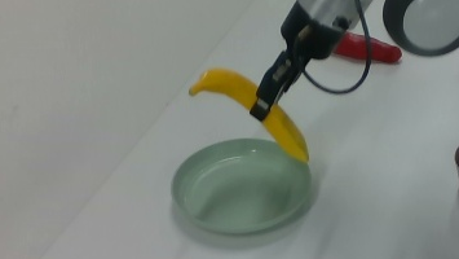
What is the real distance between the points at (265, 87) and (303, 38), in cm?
8.1
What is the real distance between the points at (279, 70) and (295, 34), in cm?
5.0
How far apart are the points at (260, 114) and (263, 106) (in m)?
0.013
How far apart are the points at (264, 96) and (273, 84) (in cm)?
3.8
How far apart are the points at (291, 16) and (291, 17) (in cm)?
0.2
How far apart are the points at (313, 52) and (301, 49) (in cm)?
1.5
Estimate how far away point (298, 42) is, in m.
0.985
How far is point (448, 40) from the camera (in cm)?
85.5
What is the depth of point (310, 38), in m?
0.977
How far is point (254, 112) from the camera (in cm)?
106.6
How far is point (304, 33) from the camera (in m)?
0.976
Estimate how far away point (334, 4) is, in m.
0.939
